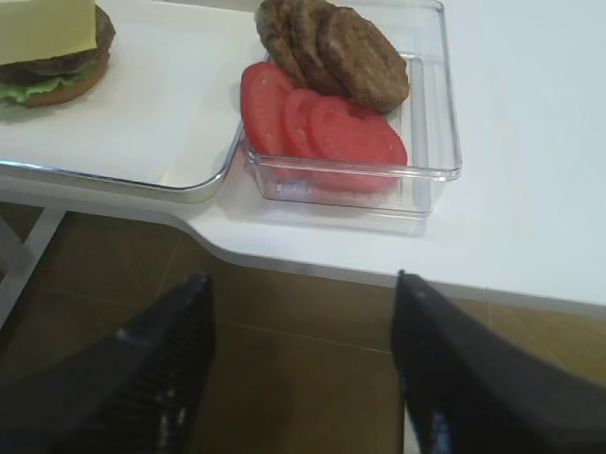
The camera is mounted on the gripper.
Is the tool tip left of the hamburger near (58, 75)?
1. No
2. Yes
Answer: 1. No
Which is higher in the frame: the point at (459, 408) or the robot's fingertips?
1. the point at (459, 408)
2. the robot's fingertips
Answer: 2. the robot's fingertips
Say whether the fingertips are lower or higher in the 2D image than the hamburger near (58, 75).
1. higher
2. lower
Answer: 2. lower
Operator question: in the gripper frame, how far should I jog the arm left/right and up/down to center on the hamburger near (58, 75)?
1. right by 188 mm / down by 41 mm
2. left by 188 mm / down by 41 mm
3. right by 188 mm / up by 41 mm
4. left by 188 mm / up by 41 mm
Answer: 4. left by 188 mm / up by 41 mm
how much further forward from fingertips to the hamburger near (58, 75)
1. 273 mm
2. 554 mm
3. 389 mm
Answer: 1. 273 mm
